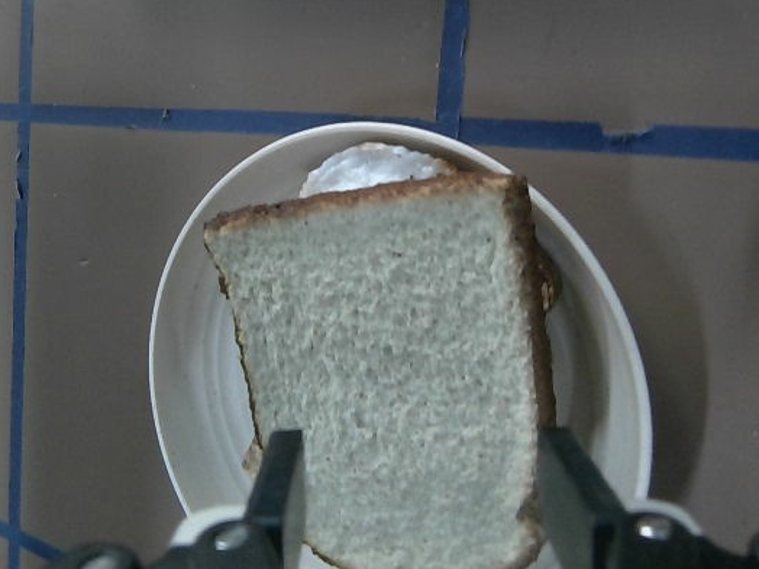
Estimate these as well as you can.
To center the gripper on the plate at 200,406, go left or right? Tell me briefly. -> Left, that's it.
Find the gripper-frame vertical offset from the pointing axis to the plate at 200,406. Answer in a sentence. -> Shift 0.033 meters down.
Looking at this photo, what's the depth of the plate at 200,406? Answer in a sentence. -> I'd say 0.288 meters.
